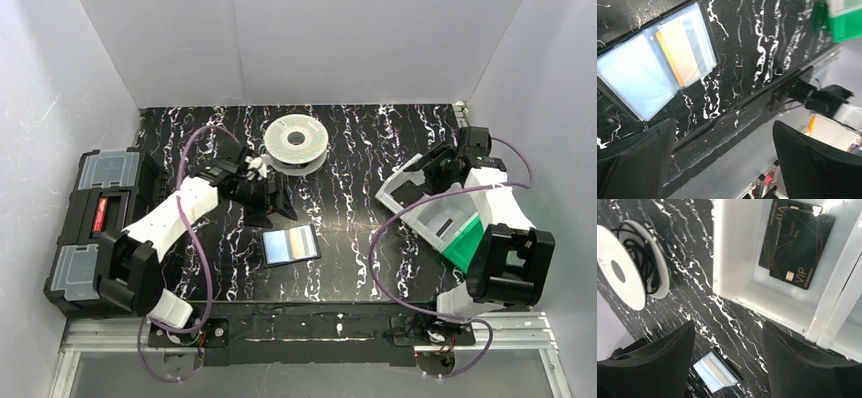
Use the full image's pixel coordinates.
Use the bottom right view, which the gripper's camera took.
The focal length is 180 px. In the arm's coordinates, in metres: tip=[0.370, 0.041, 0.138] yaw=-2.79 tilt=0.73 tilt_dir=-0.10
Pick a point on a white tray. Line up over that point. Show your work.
White tray: pixel (732, 261)
Spot straight below the gripper: (786, 275)
Error right in the image ≈ -0.044 m
Error up in the image ≈ 0.025 m
Image right, in the arm's axes = (cos(yaw), sin(yaw)) = (cos(-2.79), sin(-2.79)) = (-0.939, -0.344)
Image up, in the arm's axes = (-sin(yaw), cos(yaw)) = (0.344, -0.939)
Move = error right * image right + error up * image up = -0.044 * (-0.939, -0.344) + 0.025 * (0.344, -0.939) = (0.050, -0.008) m
New position = tip + move = (0.370, 0.041) + (0.050, -0.008) = (0.420, 0.033) m
Length of the move = sqrt(0.050^2 + (-0.008)^2) = 0.051 m
Lined up before the move (within 0.02 m)? 0.051 >= 0.02, so no
